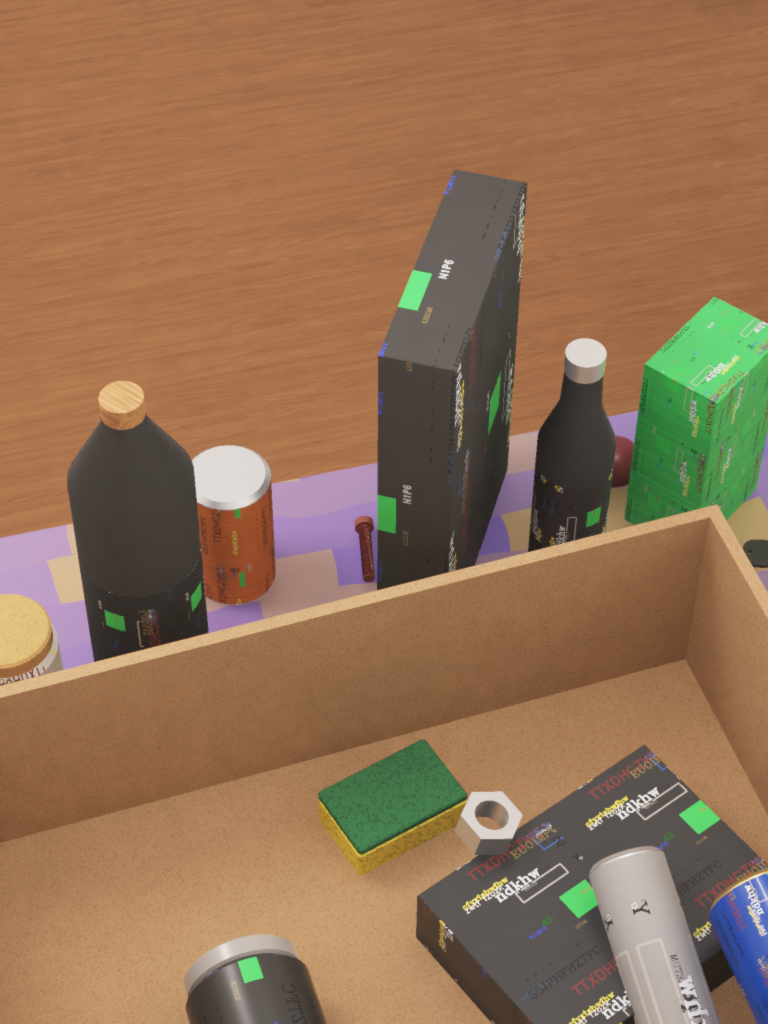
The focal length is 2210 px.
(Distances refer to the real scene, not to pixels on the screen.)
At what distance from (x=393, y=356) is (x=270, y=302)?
5.126 feet

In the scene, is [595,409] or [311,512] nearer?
[595,409]

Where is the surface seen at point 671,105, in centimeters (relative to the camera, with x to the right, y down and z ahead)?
(43.2, -61.1, 332.6)

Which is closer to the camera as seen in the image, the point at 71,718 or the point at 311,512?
the point at 71,718

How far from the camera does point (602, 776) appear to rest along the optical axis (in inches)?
61.96

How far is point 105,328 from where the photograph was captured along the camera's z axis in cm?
300.3

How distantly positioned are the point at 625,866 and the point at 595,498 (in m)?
0.333

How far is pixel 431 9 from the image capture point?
3.481m

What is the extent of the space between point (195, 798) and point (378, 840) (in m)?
0.150

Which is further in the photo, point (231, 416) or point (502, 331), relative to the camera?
point (231, 416)

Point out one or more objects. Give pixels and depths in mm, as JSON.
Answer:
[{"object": "box", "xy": [450, 383], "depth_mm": 1497}, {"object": "bolt", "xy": [366, 550], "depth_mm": 1774}]

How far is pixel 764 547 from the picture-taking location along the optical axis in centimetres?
179.0

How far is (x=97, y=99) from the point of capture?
131.05 inches

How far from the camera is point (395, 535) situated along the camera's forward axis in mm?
1631

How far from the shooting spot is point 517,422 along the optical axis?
289.1cm

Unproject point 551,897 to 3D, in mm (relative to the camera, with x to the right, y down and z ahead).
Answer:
(114, 263, 1508)

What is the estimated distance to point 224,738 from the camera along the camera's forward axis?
5.236ft

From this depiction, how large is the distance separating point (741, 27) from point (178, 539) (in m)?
2.187
